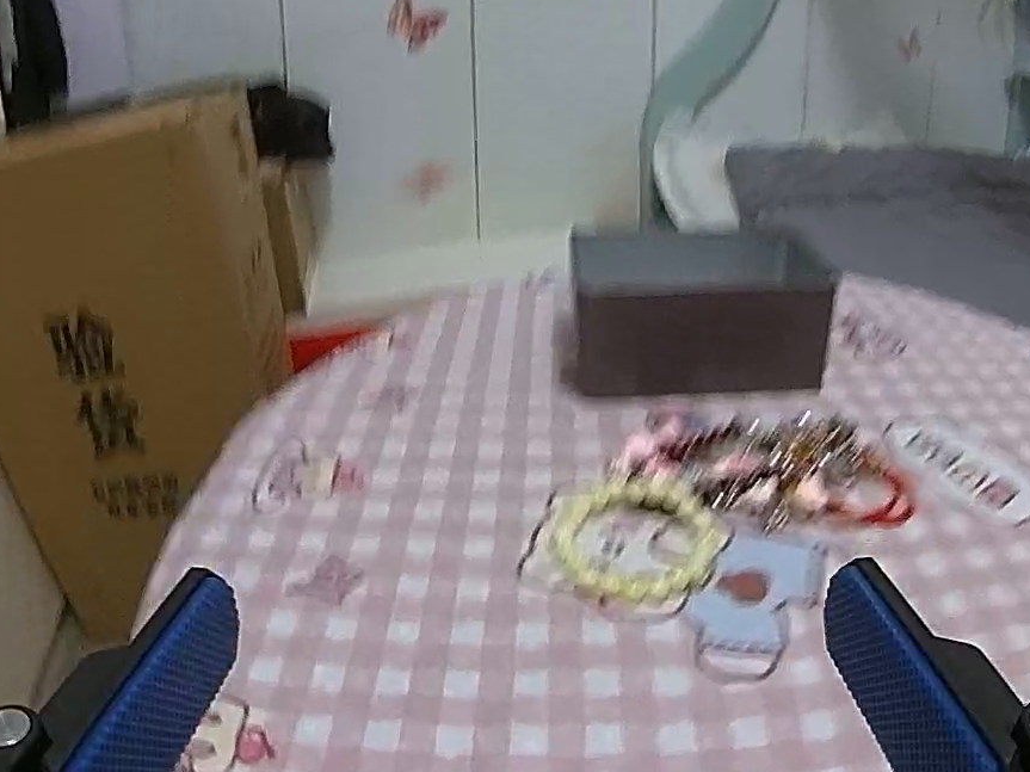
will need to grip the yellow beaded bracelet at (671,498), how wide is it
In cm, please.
The true width of the yellow beaded bracelet at (671,498) is 7.3 centimetres.

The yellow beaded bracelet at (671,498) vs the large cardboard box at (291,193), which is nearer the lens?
Depth-wise, of the yellow beaded bracelet at (671,498) and the large cardboard box at (291,193), the nearer is the yellow beaded bracelet.

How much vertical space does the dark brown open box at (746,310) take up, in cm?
In this pose, the height of the dark brown open box at (746,310) is 6.5 centimetres.

